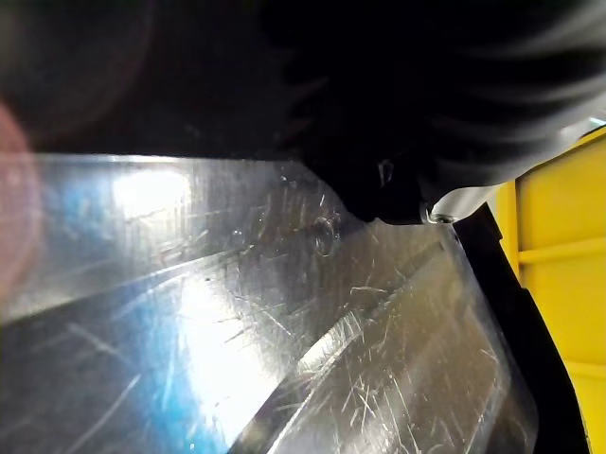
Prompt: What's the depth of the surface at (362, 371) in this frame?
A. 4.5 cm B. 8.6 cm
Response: B.

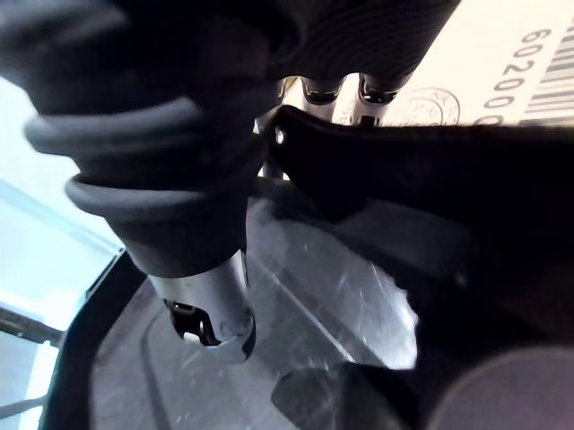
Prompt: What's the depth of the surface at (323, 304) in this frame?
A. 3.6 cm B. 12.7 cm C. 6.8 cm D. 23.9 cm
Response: B.

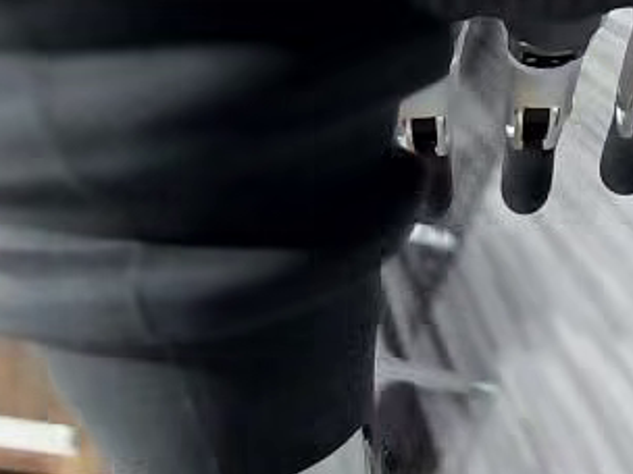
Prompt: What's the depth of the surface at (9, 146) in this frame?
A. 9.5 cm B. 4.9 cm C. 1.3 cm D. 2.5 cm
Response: B.

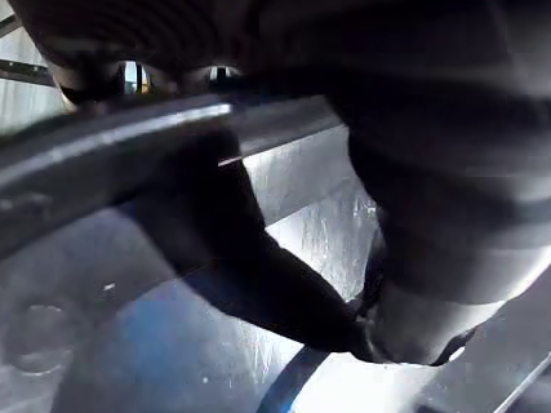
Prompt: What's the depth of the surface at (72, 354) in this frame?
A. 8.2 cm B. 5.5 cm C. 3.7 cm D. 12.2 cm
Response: A.

